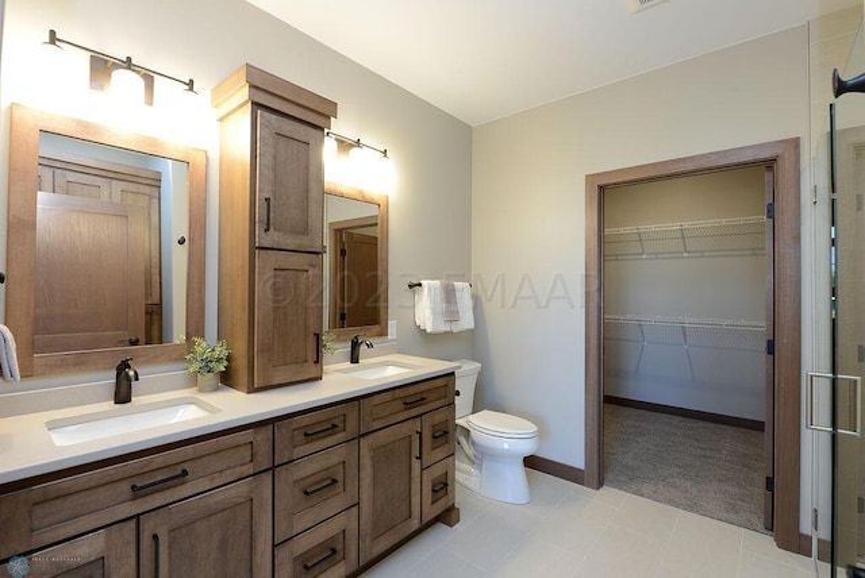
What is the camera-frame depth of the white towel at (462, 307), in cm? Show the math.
Edges: (463, 281), (463, 331)
Actual span across the line of sight: about 36.4 cm
Span in pixels = 331 - 281 = 50 px
Focal length: about 390 px
Distance from the camera = focal length * actual span / span in pixels = 390 * 36.4 / 50 = 283.9 cm
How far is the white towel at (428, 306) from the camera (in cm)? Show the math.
Edges: (424, 279), (432, 333)
Actual span across the line of sight: about 37.0 cm
Span in pixels = sqrt((432 - 424)^2 + (333 - 279)^2) = 55 px
Distance from the camera = focal length * actual span / span in pixels = 390 * 37.0 / 55 = 262.4 cm
